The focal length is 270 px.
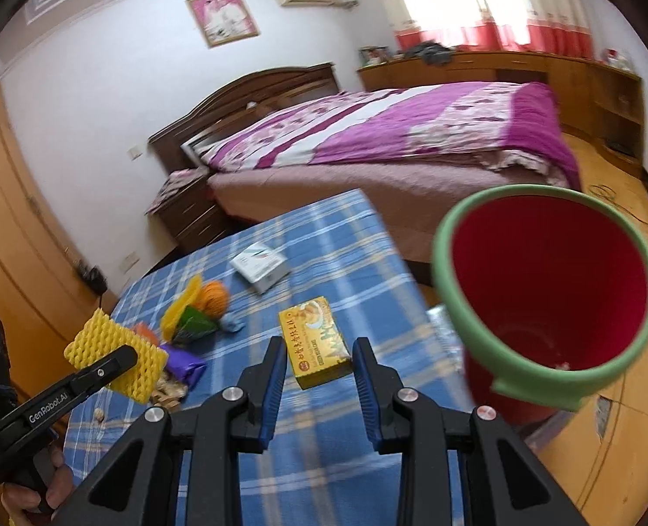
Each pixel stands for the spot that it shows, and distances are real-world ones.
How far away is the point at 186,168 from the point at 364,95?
165.1 centimetres

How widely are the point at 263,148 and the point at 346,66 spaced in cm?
217.1

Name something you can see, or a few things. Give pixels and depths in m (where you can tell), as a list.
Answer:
- red bin (548, 297)
- yellow box (317, 343): 0.119 m

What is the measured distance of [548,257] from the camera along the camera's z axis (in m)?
0.268

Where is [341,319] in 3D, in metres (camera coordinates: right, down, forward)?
(0.016, 0.053, 0.247)

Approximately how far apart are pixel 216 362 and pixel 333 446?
16.0cm

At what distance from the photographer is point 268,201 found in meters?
1.248

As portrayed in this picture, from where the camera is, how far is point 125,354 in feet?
0.511

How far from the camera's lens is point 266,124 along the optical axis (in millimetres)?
1873

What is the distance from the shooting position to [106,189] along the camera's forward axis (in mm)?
1410

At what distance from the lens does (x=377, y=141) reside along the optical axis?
793mm

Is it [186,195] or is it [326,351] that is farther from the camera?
[186,195]

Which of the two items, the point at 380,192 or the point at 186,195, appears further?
the point at 186,195

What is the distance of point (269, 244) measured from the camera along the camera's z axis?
41.0cm

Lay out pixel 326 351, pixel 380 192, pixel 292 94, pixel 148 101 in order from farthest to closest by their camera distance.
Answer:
pixel 292 94 > pixel 148 101 > pixel 380 192 > pixel 326 351

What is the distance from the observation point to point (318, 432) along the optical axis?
16.8cm

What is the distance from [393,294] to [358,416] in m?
0.121

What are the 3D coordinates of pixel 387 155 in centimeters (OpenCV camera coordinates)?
(19.0, -32.5, 74.6)
